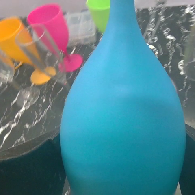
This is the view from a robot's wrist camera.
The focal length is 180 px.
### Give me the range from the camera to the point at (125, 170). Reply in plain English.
The range from the camera to the point at (125, 170) is 0.08m.

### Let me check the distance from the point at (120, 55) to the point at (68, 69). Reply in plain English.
Measured point to point, the point at (120, 55) and the point at (68, 69) are 0.50m apart.

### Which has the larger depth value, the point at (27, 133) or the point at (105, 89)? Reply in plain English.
Between the point at (27, 133) and the point at (105, 89), the object deeper in the scene is the point at (27, 133).

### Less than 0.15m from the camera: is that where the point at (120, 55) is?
Yes

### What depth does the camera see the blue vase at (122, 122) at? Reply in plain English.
The blue vase at (122, 122) is at a depth of 0.08m.

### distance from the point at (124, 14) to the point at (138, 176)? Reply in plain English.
The distance separating the point at (124, 14) and the point at (138, 176) is roughly 0.07m.

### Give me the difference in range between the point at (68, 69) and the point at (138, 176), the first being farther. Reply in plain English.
Along the depth axis, the point at (68, 69) lies beyond the point at (138, 176) by 0.48m.

